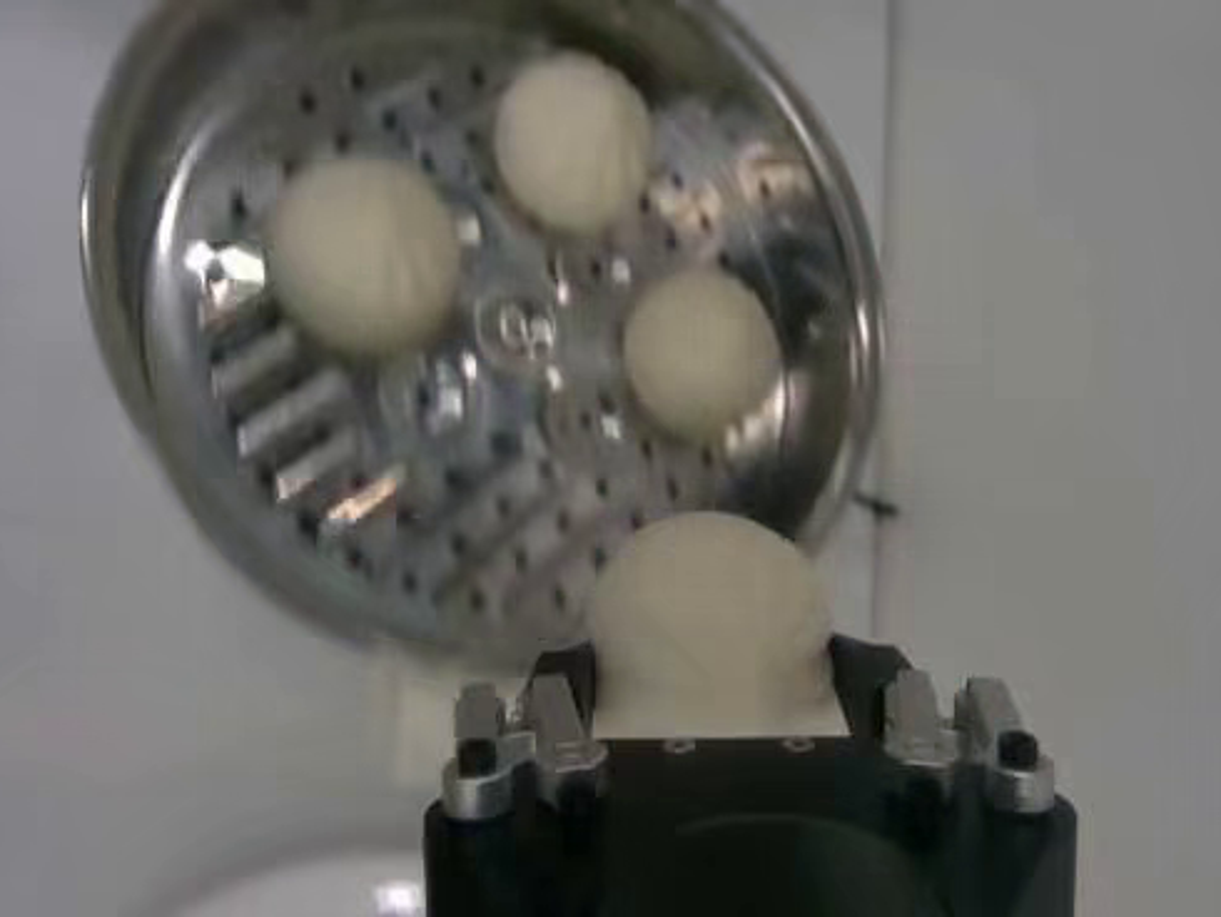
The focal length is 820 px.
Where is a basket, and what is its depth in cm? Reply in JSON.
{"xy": [477, 539], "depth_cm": 34.8}
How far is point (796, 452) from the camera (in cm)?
36.8
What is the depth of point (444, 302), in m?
0.333
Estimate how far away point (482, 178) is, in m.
0.373
